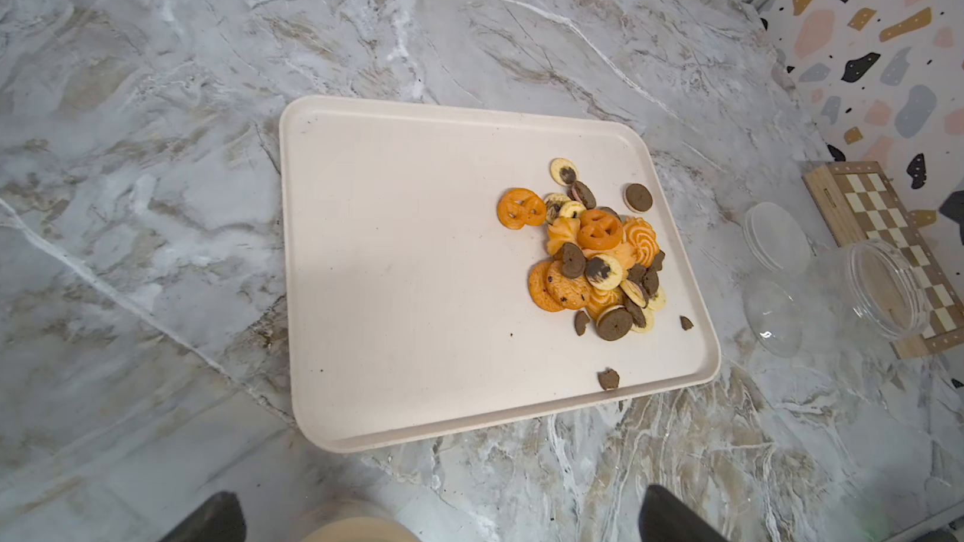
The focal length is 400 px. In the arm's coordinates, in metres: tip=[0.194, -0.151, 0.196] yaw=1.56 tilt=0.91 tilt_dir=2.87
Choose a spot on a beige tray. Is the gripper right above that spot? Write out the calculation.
Beige tray: at (428, 349)
Going straight down, the gripper lands at: (352, 479)
Offset right in the image ≈ 0.048 m
Offset up in the image ≈ 0.083 m
Image right, in the arm's axes = (cos(yaw), sin(yaw)) = (cos(1.56), sin(1.56)) = (0.011, 1.000)
Image up, in the arm's axes = (-sin(yaw), cos(yaw)) = (-1.000, 0.011)
Move = offset right × image right + offset up × image up = 0.048 × (0.011, 1.000) + 0.083 × (-1.000, 0.011) = (-0.082, 0.049) m
Goal = tip + move = (0.194, -0.151) + (-0.082, 0.049) = (0.112, -0.102) m
Length of the move = √((-0.082)² + 0.049²) = 0.096 m
Lined up (within 0.02 m)? 0.096 ≥ 0.02, so no
